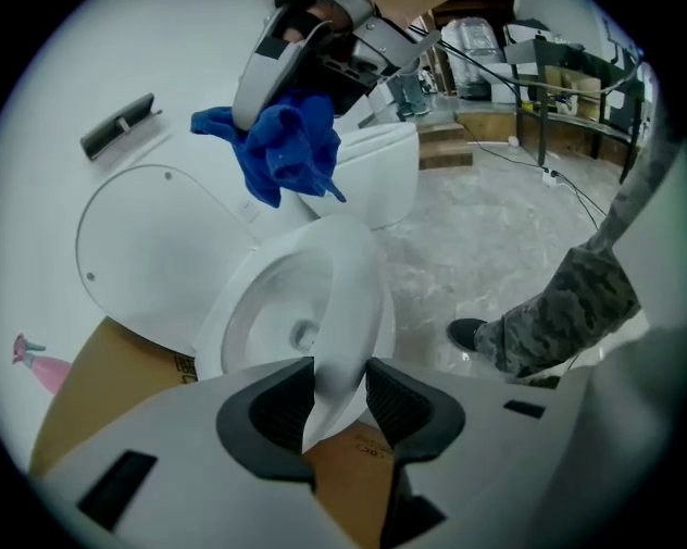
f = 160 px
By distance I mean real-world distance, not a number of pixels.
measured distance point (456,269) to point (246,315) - 748 millimeters
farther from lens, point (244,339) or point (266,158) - point (244,339)
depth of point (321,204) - 849 millimeters
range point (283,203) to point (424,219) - 777 millimeters
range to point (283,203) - 841 millimeters
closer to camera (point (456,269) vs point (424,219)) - point (456,269)
